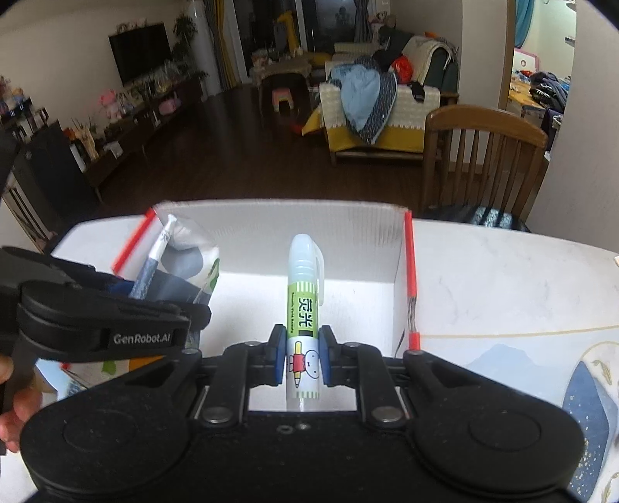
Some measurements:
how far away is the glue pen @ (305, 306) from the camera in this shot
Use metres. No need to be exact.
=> Around 0.15 m.
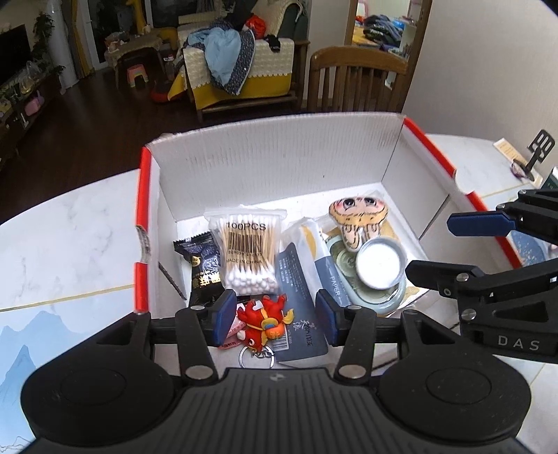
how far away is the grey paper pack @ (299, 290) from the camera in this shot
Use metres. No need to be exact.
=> Around 0.20 m.
